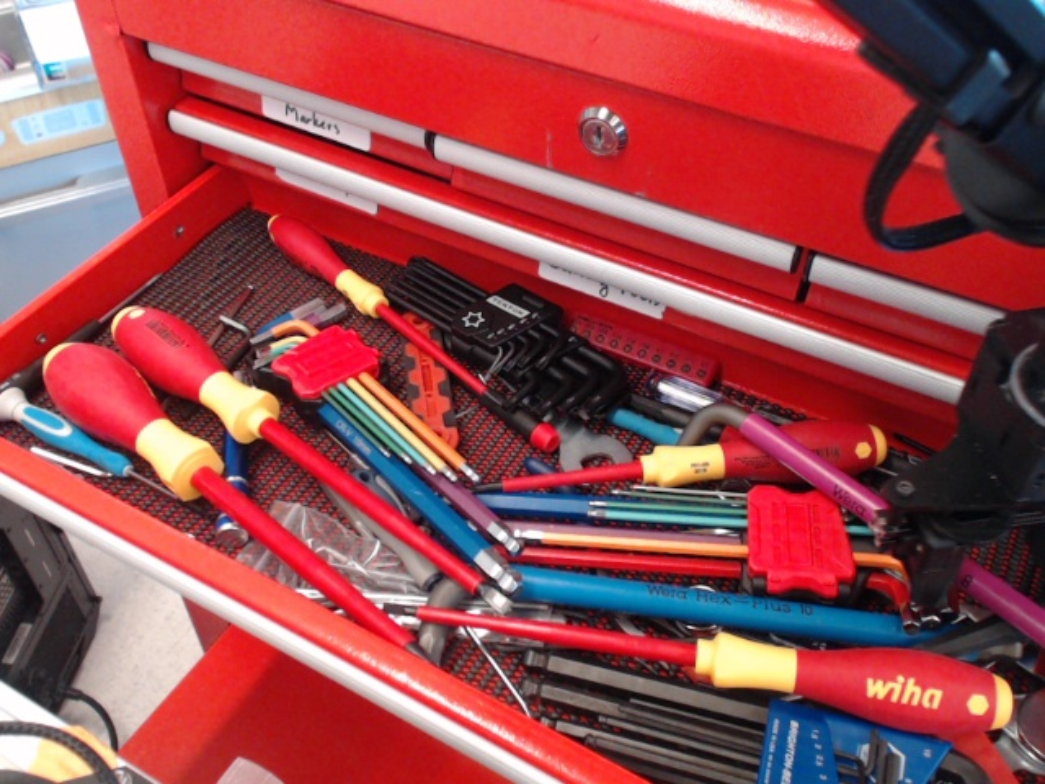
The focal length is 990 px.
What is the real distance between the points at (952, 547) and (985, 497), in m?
0.021
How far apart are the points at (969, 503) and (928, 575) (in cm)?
3.4
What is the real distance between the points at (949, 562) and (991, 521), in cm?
2.1
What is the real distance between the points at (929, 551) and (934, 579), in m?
0.020
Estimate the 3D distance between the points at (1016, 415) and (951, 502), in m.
0.035
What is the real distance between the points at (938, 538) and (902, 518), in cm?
1.3
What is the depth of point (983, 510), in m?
0.324
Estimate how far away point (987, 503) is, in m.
0.324
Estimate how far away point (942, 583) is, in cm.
35.1
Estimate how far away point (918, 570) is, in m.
0.344
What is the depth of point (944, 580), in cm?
34.9
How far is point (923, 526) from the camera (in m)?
0.335
